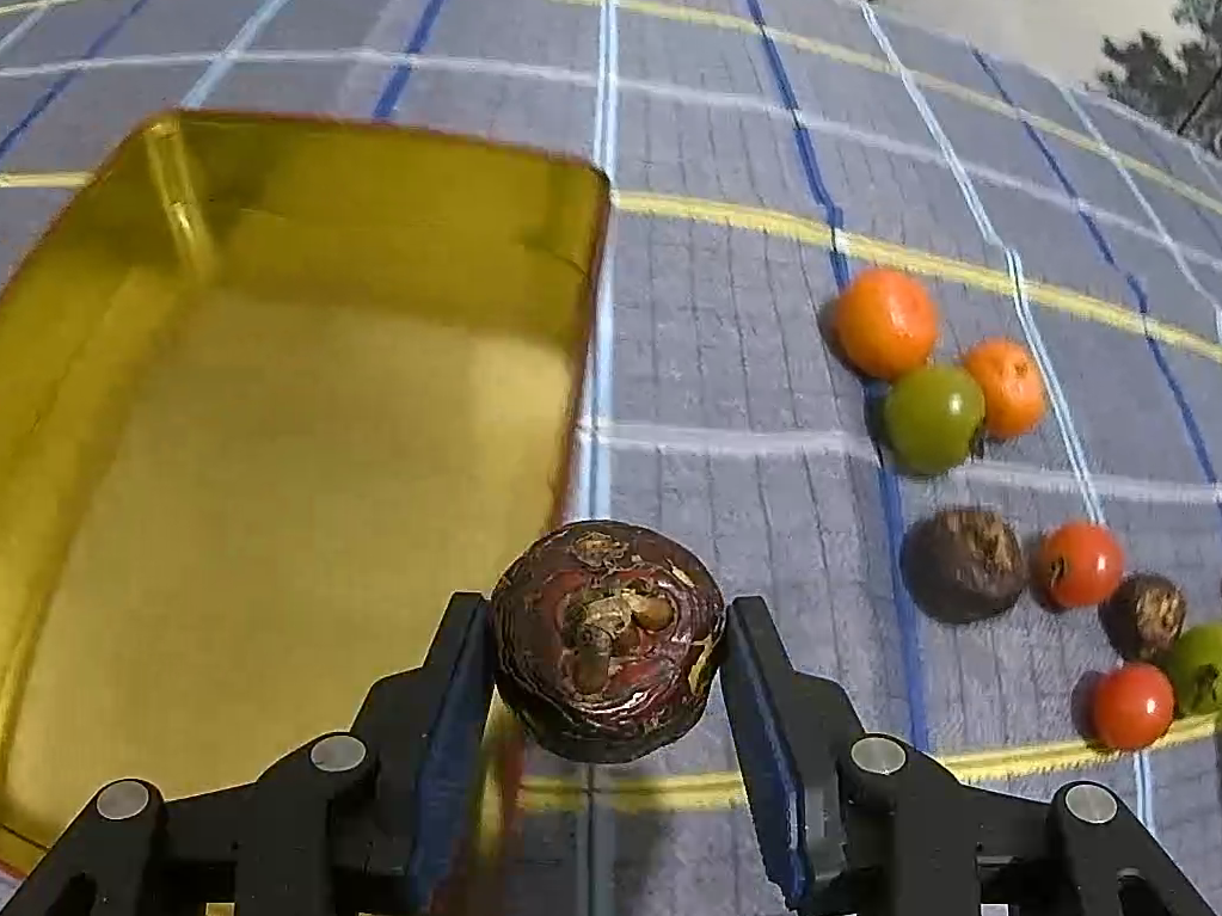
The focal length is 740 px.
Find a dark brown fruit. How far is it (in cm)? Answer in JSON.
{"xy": [611, 619], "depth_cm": 10.4}
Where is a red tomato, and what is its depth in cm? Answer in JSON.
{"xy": [1135, 706], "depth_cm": 17.9}
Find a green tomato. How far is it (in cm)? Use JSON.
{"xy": [935, 409], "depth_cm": 22.3}
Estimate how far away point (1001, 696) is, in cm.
20.0
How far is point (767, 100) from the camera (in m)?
0.371
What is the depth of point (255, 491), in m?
0.198
